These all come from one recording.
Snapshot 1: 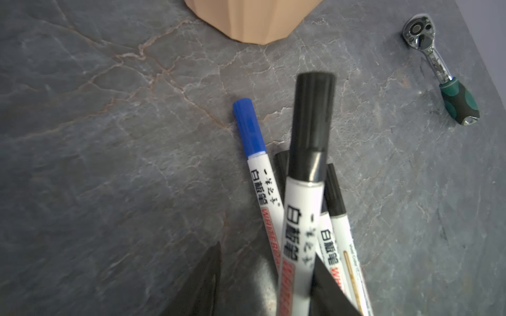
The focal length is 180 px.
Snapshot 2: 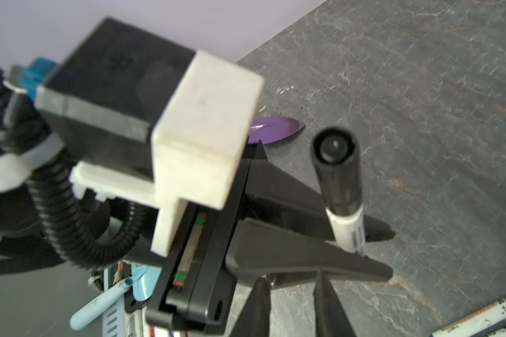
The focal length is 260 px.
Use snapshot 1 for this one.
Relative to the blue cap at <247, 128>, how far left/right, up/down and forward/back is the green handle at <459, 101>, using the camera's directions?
right 26.4 cm, up 4.8 cm, forward 11.5 cm
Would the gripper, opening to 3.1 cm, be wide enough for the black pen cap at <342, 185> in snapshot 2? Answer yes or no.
yes
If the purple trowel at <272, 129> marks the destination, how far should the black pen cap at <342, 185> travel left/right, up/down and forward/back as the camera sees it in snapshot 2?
left 4.7 cm, up 3.6 cm, forward 36.1 cm
